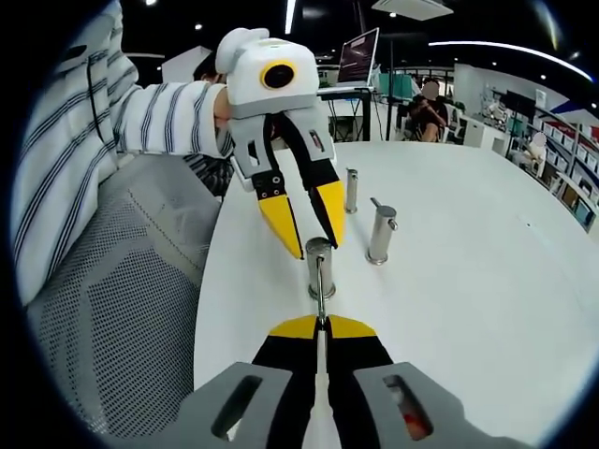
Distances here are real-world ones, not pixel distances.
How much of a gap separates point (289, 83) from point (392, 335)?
222mm

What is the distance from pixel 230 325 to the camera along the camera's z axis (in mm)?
160

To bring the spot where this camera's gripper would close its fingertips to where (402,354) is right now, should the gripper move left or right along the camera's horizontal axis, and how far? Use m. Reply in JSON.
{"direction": "right", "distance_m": 0.071}

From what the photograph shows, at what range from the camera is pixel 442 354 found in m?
0.119

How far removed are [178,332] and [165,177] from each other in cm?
22.0

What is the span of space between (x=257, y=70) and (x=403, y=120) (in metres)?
2.441

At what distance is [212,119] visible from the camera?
0.612ft

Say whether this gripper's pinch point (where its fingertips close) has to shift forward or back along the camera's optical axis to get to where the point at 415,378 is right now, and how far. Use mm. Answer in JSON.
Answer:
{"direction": "back", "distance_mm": 80}

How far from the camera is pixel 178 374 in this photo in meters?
0.130

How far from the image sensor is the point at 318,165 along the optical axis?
15.2 centimetres

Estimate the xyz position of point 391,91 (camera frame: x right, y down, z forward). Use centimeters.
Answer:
(70.4, -123.0, 134.6)

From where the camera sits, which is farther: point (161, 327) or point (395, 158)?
point (395, 158)

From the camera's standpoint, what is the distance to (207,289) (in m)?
0.193

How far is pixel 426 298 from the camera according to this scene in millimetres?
167

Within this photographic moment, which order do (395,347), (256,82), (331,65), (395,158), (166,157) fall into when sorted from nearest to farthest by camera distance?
(256,82) < (395,347) < (166,157) < (395,158) < (331,65)

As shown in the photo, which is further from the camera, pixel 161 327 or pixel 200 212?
pixel 200 212

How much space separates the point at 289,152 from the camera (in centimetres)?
51.6

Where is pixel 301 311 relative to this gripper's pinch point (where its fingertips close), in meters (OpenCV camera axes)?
(-0.014, 0.014, 0.046)

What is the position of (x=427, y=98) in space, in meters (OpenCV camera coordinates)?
(1.400, -1.597, 1.726)

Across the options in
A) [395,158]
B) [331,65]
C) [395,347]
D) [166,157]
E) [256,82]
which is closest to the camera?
[256,82]

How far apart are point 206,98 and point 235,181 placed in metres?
0.231

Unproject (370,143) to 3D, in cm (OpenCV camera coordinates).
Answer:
(17.8, -26.4, 55.2)

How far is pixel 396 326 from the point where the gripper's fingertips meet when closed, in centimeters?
7.9

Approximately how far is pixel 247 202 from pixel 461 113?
3.879 meters

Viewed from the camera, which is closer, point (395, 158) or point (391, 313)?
point (391, 313)

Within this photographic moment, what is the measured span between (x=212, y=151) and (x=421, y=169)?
1.399ft

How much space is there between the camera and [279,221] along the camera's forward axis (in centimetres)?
13.4
